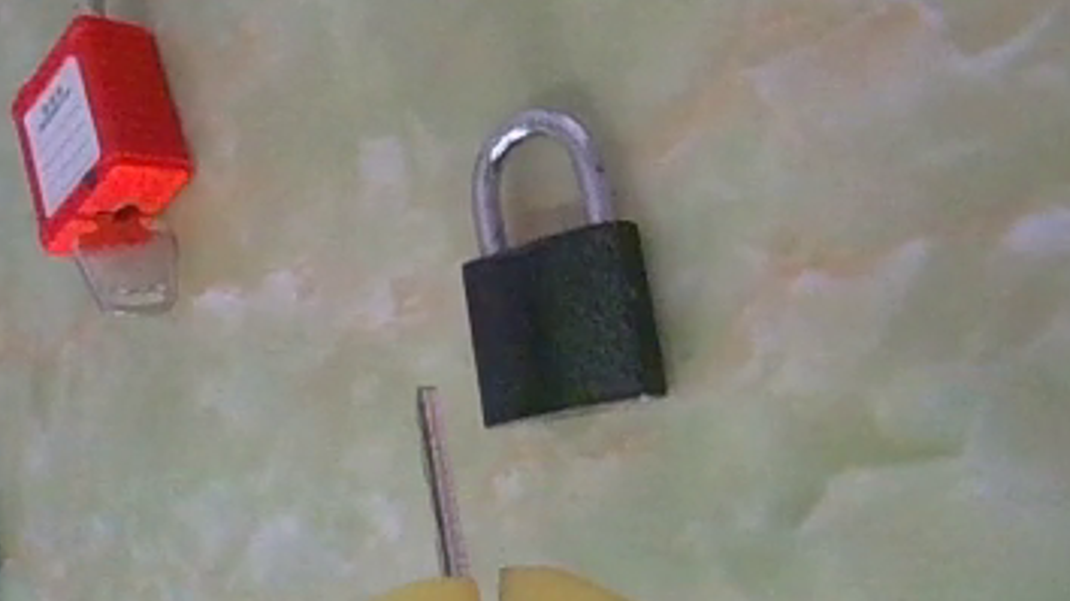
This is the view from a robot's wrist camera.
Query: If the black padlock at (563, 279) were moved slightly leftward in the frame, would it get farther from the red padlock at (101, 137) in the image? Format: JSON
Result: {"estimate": "no"}
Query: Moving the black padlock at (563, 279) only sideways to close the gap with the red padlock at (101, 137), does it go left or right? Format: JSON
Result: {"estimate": "left"}
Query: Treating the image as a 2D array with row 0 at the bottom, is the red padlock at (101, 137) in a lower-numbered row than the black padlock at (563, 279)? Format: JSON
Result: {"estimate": "no"}
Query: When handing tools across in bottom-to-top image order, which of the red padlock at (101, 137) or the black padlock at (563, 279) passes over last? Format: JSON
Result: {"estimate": "the red padlock"}
